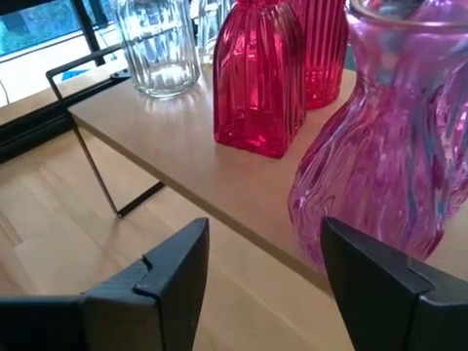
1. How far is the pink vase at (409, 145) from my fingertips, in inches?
2.2
